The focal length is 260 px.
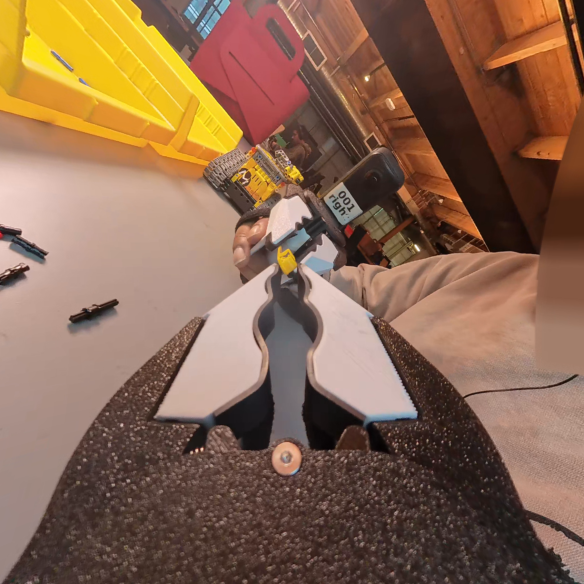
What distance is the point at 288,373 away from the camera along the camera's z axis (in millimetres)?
289

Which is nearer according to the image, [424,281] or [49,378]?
[49,378]

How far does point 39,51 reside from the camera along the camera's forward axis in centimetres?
31.5

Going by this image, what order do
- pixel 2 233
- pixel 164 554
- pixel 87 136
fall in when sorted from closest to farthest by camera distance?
pixel 164 554, pixel 2 233, pixel 87 136

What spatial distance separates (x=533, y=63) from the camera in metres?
2.86

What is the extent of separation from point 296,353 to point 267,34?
3.290ft

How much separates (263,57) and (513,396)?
42.42 inches

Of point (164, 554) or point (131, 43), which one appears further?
point (131, 43)

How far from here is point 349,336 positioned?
8.8 centimetres

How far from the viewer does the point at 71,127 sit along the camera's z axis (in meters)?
0.27

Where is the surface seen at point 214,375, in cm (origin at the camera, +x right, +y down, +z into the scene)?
(-2.2, 2.4, 7.4)

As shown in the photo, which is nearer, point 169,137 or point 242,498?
point 242,498

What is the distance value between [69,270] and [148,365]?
0.14 meters

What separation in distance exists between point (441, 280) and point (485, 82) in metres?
4.38

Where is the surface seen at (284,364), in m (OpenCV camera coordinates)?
(-0.008, 0.083, 0.295)

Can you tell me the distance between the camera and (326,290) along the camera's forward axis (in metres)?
0.11

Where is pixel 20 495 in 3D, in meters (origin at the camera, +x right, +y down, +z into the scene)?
(-0.100, 0.075, 0.096)

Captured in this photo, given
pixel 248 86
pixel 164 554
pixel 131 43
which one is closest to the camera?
pixel 164 554

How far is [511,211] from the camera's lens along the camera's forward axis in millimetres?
3899

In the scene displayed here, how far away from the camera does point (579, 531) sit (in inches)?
6.07

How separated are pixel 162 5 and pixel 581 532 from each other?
4051 millimetres

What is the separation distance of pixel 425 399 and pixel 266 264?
0.656 feet

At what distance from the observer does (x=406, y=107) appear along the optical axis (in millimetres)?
4915
